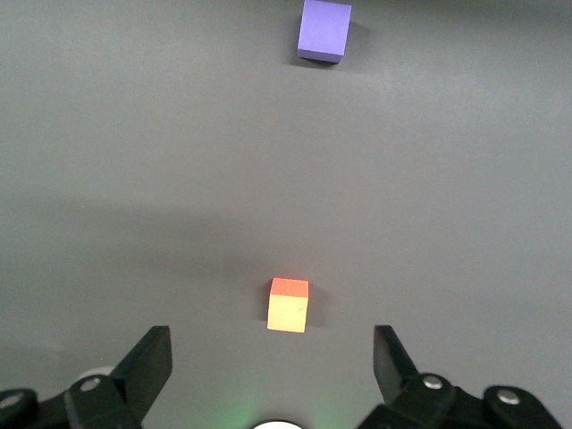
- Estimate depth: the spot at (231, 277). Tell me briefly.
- The scene depth at the spot at (231, 277) is 23.3in.
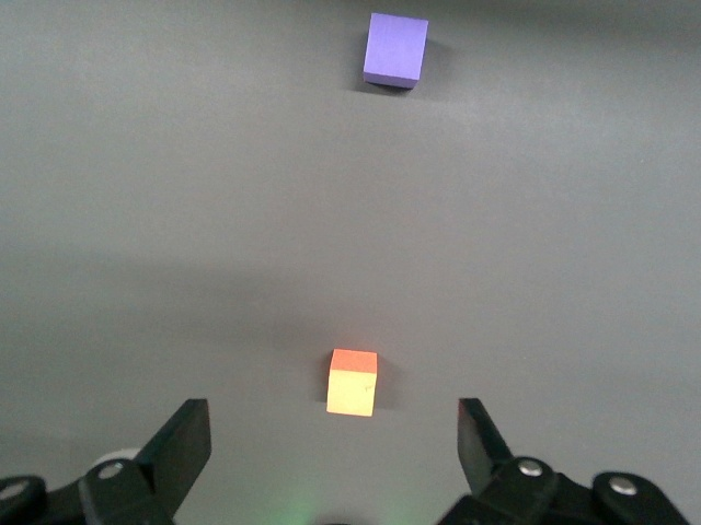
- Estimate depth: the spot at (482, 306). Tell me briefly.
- The scene depth at the spot at (482, 306) is 22.4in.
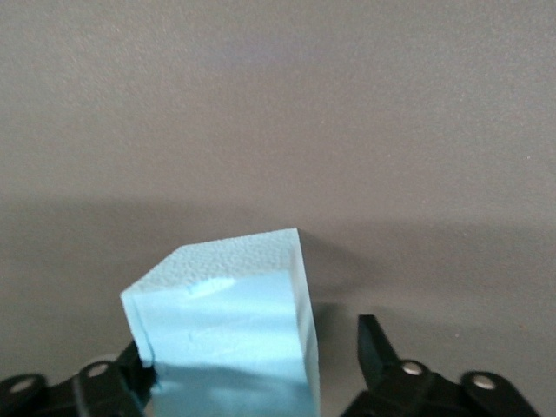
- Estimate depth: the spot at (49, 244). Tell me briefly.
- The scene depth at the spot at (49, 244) is 6.3in.
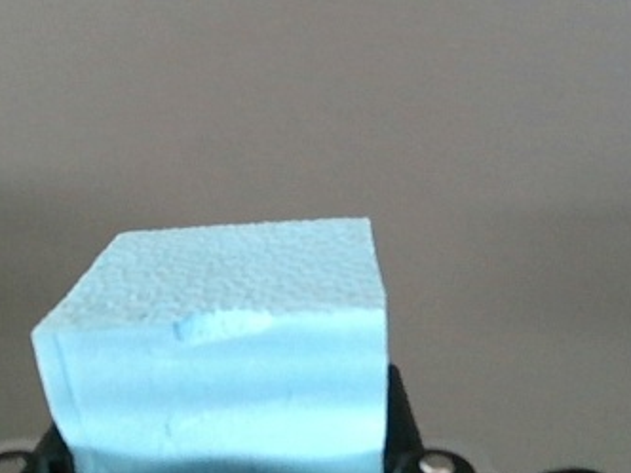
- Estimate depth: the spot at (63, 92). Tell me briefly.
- The scene depth at the spot at (63, 92) is 17.8in.
